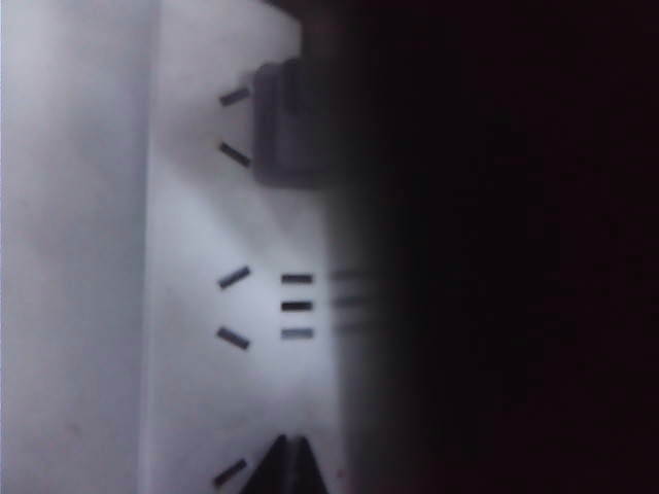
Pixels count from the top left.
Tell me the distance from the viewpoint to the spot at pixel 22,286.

Estimated at 9.9 centimeters.

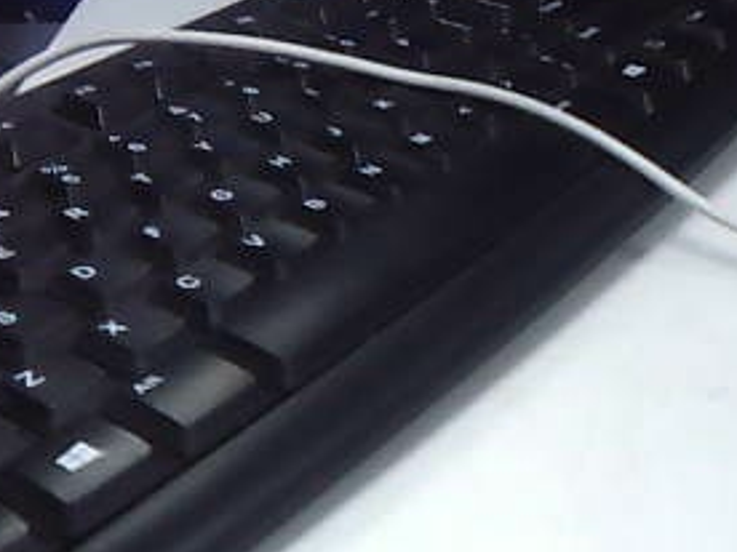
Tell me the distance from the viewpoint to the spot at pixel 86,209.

Estimated at 25.1 centimeters.

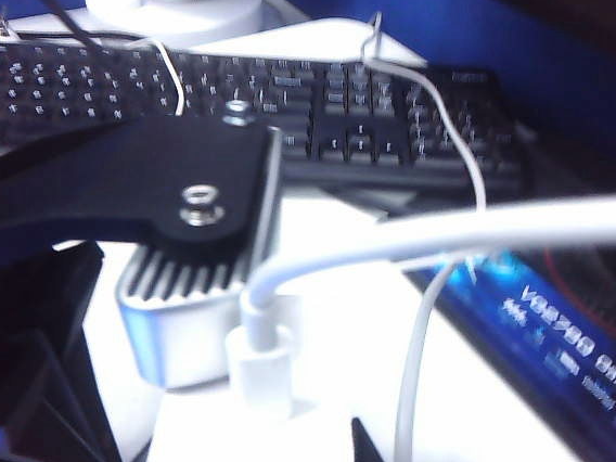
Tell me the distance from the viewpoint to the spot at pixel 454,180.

Estimated at 33.0 centimeters.

